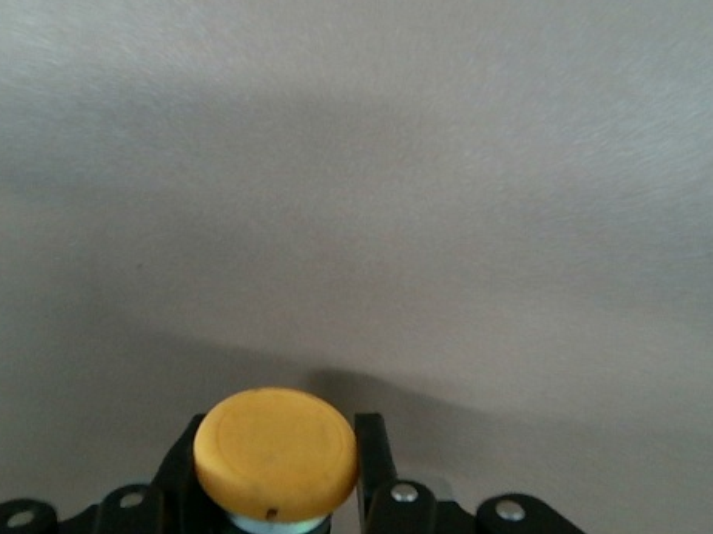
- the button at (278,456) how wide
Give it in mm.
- 36 millimeters.
